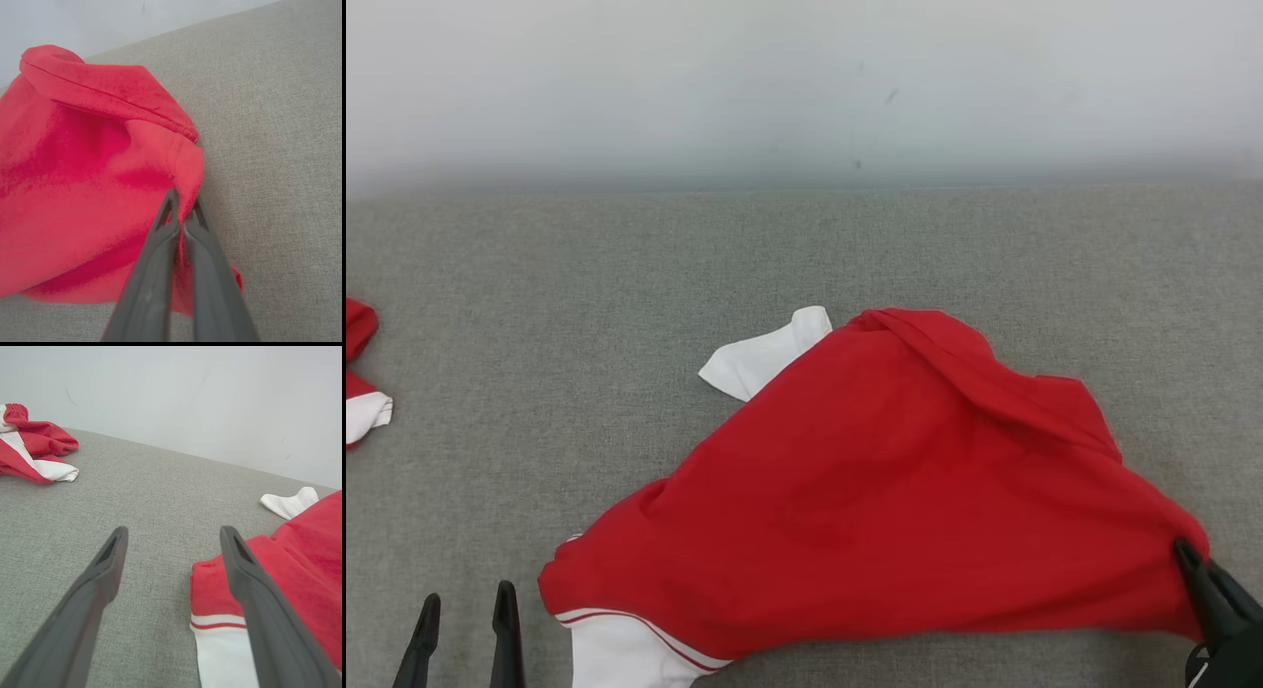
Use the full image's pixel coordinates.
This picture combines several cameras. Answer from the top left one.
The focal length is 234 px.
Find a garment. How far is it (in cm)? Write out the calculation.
Position in the image: (53, 190)
Edge pixels: (43, 301), (47, 45)
Span in pixels = sqrt((47 - 43)^2 + (301 - 45)^2) = 256 px
Actual span ≈ 21.2 cm
Depth = focal length * actual span / span in pixels = 234 * 21.2 / 256 = 19.4 cm
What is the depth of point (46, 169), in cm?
20.8
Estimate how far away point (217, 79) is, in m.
0.245
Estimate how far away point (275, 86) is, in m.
0.218
